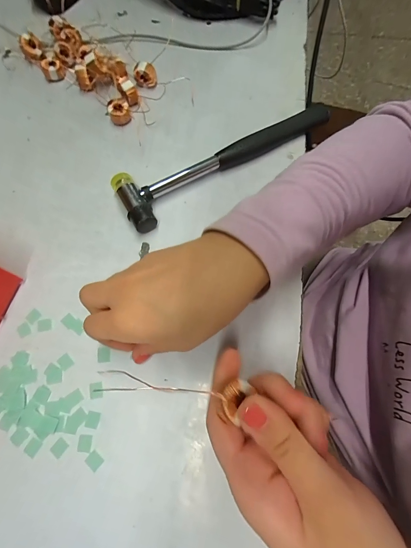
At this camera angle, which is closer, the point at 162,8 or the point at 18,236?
the point at 18,236

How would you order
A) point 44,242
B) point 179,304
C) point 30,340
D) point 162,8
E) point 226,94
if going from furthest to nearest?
1. point 162,8
2. point 226,94
3. point 44,242
4. point 30,340
5. point 179,304

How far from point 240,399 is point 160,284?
0.080 metres

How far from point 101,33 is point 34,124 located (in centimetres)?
13.8

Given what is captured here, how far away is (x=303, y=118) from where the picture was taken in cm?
29.2

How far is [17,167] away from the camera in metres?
0.292

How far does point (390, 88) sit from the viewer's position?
1.245 metres

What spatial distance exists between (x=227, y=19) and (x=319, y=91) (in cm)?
120.9

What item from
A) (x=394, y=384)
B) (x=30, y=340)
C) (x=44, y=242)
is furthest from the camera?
(x=44, y=242)

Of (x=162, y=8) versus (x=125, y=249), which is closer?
(x=125, y=249)

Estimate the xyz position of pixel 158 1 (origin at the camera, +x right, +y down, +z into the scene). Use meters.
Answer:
(-0.064, -0.368, 0.371)

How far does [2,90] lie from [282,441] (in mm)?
458

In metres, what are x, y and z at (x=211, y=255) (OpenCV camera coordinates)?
(0.004, -0.011, 0.166)

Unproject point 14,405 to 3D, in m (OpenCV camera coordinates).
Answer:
(-0.152, 0.105, 0.217)

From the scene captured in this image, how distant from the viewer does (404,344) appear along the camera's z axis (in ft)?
0.682

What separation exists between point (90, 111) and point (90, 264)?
189mm

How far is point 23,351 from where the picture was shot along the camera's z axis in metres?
0.232

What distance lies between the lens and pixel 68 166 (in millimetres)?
295

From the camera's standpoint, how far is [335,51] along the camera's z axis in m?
1.289

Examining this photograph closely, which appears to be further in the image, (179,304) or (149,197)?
(149,197)

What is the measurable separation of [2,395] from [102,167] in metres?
0.230

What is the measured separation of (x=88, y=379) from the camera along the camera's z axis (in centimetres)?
22.4

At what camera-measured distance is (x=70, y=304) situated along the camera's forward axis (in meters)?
0.245
